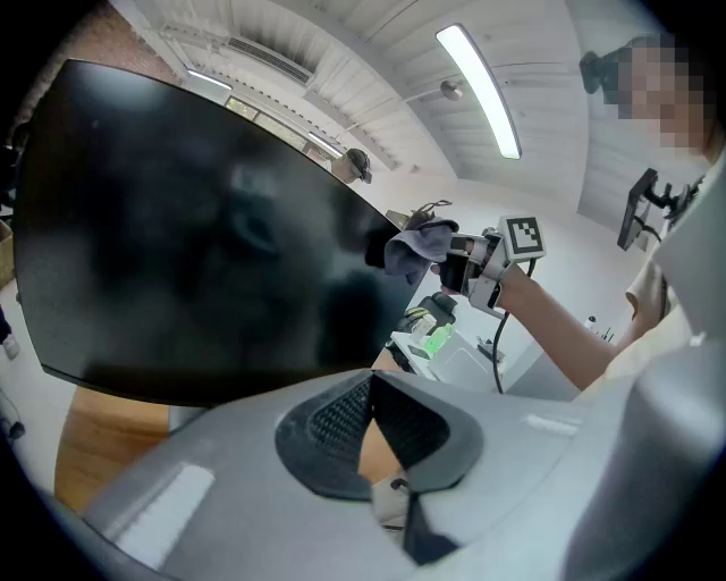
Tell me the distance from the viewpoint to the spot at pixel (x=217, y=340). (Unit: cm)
About 14.8 cm.

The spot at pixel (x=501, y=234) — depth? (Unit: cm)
About 20.1 cm.

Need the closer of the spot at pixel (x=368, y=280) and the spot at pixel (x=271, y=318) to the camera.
The spot at pixel (x=271, y=318).

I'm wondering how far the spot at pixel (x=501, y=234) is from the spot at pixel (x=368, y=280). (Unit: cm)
About 20.6 cm.

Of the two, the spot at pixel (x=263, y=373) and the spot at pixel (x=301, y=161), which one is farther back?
The spot at pixel (x=263, y=373).

